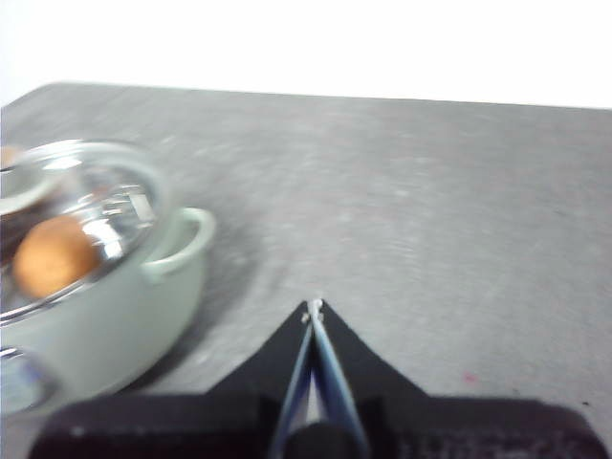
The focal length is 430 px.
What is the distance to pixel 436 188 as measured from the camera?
1.859ft

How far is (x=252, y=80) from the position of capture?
2.766 feet

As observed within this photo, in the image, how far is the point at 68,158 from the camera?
426 mm

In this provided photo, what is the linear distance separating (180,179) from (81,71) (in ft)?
1.688

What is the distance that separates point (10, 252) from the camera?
1.437ft

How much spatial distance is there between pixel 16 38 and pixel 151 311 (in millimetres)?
906

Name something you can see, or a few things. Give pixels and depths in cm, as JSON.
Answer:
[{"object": "orange-brown potato", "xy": [53, 252], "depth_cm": 38.0}, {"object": "pot", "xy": [106, 316], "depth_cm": 32.2}]

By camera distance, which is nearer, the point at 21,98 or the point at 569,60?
the point at 569,60

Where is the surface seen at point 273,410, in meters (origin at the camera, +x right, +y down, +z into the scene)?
(-0.006, 0.030, 0.070)

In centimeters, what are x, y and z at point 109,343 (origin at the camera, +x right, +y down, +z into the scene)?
(-15.7, 8.9, 33.3)

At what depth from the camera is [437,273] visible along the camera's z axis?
18.04 inches

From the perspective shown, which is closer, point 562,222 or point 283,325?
point 283,325

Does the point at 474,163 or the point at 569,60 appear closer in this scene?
the point at 474,163

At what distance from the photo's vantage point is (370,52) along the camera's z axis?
2.432 feet

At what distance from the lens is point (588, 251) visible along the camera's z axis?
46.2 centimetres

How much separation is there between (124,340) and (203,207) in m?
0.264

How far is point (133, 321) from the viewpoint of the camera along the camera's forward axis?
0.342m

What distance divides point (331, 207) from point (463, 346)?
240 mm
